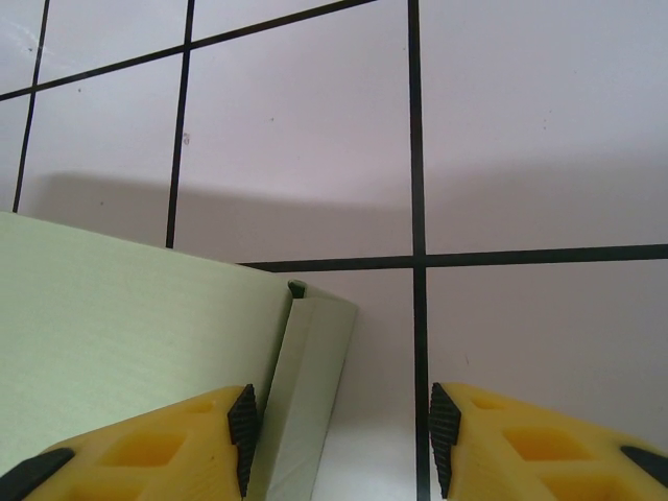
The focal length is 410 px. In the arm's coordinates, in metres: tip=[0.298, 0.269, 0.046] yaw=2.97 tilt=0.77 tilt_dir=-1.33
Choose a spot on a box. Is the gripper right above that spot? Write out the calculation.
Box: pixel (125, 313)
Where the gripper would land: (385, 391)
Offset right in the picture ~ -0.062 m
Offset up in the picture ~ 0.024 m
Picture right, in the arm's axes = (cos(yaw), sin(yaw)) = (cos(2.97), sin(2.97)) = (-0.985, 0.171)
Picture up, in the arm's axes = (-sin(yaw), cos(yaw)) = (-0.171, -0.985)
Move = offset right * picture right + offset up * picture up = -0.062 * (-0.985, 0.171) + 0.024 * (-0.171, -0.985) = (0.057, -0.034) m
New position = tip + move = (0.298, 0.269) + (0.057, -0.034) = (0.355, 0.235) m
Length of the move = sqrt(0.057**2 + (-0.034)**2) = 0.066 m
Lined up (within 0.02 m)? 0.066 >= 0.02, so no
